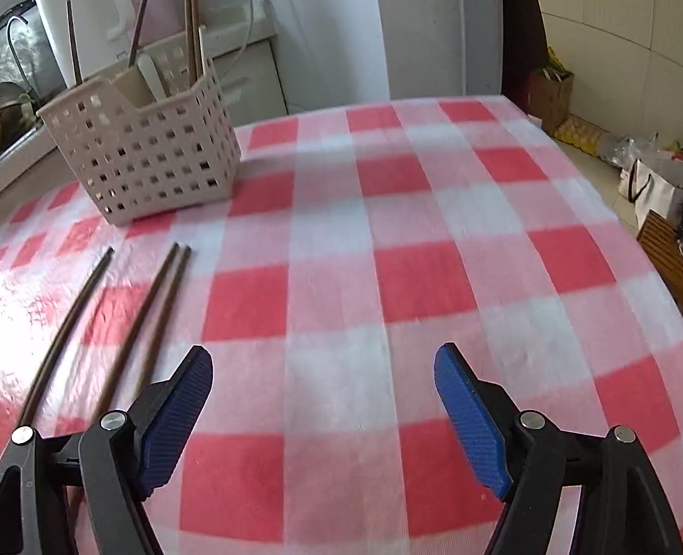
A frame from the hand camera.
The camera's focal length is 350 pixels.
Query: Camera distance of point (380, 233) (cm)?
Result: Around 24.3 centimeters.
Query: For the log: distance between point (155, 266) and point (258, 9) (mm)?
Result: Around 586 millimeters.
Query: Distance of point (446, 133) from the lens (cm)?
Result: Around 32.3 centimeters.
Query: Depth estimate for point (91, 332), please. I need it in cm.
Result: Around 21.7 centimeters.
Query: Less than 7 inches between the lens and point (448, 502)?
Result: Yes.
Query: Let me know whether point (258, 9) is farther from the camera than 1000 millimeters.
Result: No.
